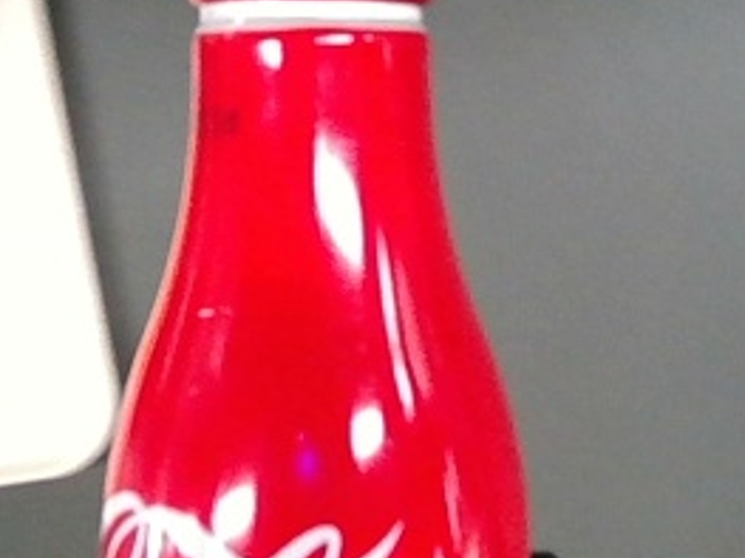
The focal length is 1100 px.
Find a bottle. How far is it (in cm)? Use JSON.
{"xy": [318, 505], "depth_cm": 10.6}
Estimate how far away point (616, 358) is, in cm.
46.8
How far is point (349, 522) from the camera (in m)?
0.11
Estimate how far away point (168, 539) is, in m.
0.11
